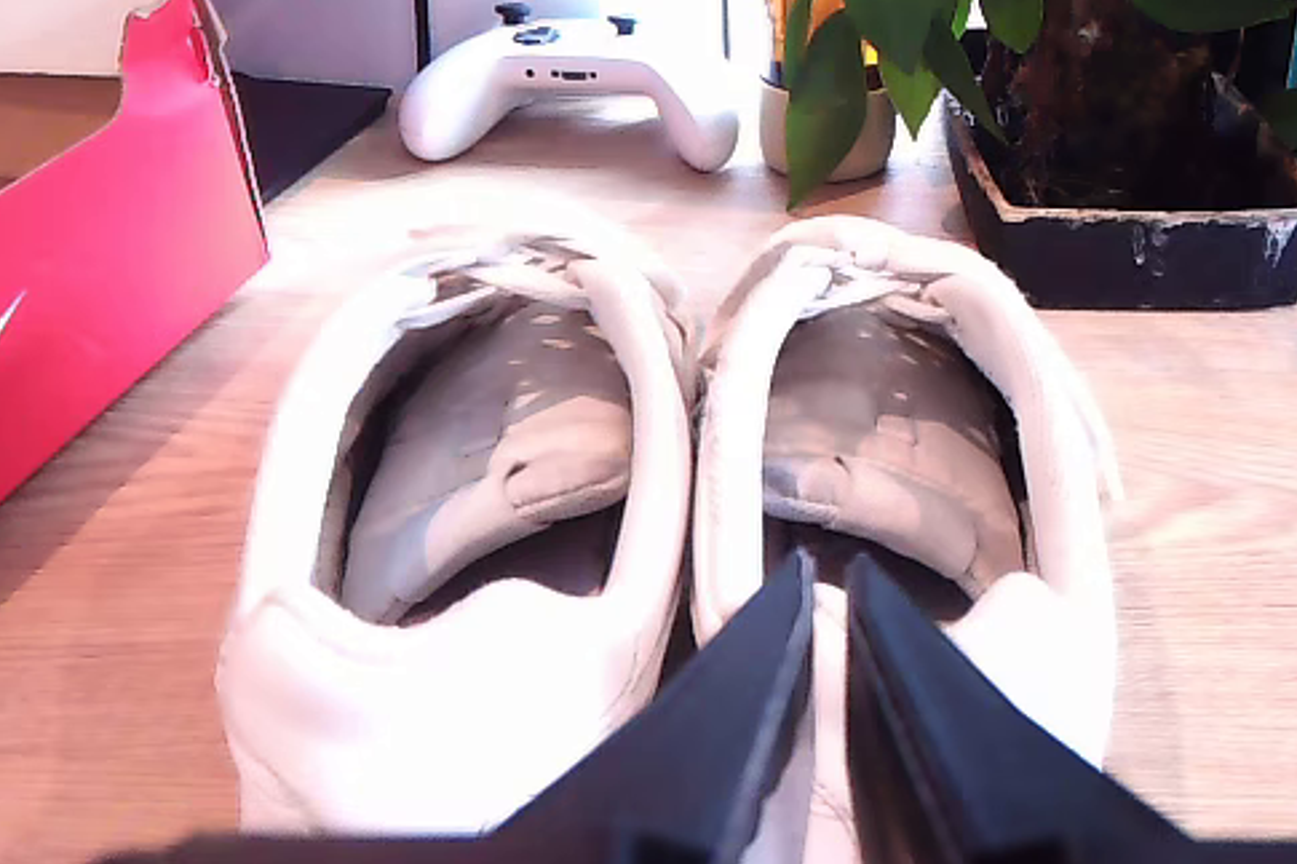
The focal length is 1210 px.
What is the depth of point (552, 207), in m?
0.524
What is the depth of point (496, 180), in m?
0.549
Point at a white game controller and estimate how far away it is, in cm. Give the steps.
Pixel: (520, 62)
Endpoints: (411, 85), (739, 97)
Size in the image = √((739 - 411)² + (97 - 85)²) = 328 px
True size ≈ 15.0 cm
Depth = focal length · true size / size in the image = 1210 · 15.0 / 328 = 55.3 cm
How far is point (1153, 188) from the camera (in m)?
0.507
